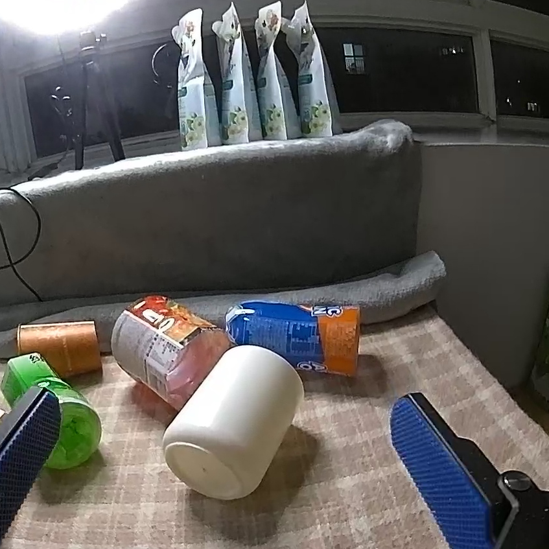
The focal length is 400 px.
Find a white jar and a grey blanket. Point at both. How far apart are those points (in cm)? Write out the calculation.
White jar: at (221, 442), depth ≈ 22.3 cm
Grey blanket: at (383, 295), depth ≈ 40.9 cm
Offset in the image plane ≈ 19.2 cm
Depth offset = 40.9 - 22.3 = 18.6 cm
Straight-line distance = √(offset in the image plane² + depth offset²) = √(19.2² + 18.6²) = 26.7 cm
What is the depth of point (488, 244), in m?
0.461
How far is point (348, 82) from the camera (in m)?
1.107
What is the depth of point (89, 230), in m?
0.449
